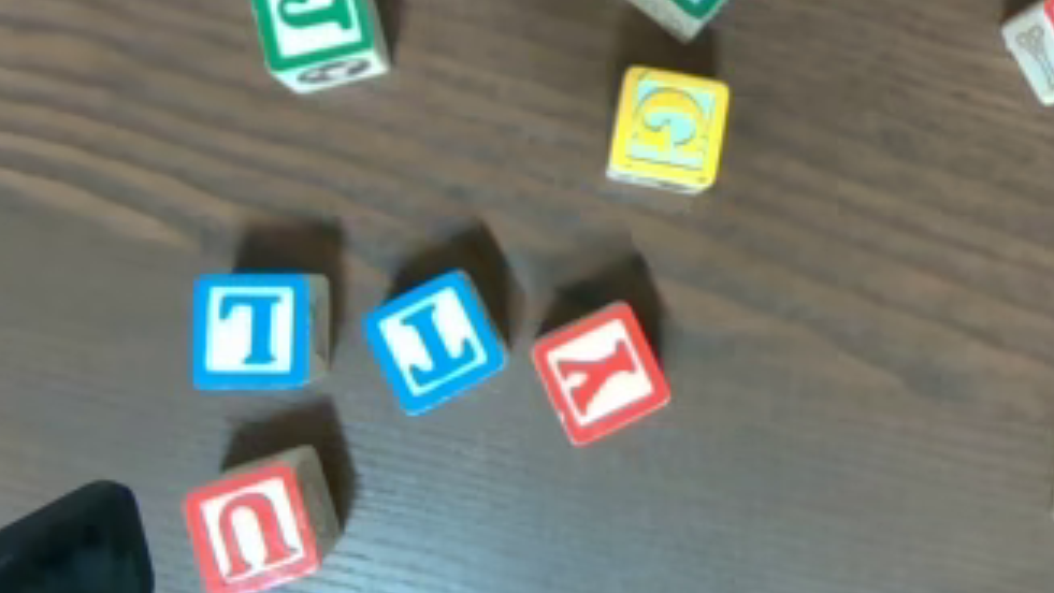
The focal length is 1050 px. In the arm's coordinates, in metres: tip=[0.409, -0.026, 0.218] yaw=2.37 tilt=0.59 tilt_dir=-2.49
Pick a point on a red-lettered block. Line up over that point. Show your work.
Red-lettered block: at (601, 369)
Where the gripper would land: (563, 388)
Offset right in the picture ≈ 0.010 m
Offset up in the picture ≈ 0.006 m
Picture right, in the arm's axes = (cos(yaw), sin(yaw)) = (cos(2.37), sin(2.37)) = (-0.717, 0.697)
Picture up, in the arm's axes = (-sin(yaw), cos(yaw)) = (-0.697, -0.717)
Move = offset right × picture right + offset up × picture up = 0.010 × (-0.717, 0.697) + 0.006 × (-0.697, -0.717) = (-0.011, 0.003) m
Goal = tip + move = (0.409, -0.026) + (-0.011, 0.003) = (0.398, -0.023) m
Length of the move = √((-0.011)² + 0.003²) = 0.011 m
Lined up to begin with (within 0.02 m)? 0.011 < 0.02, so yes
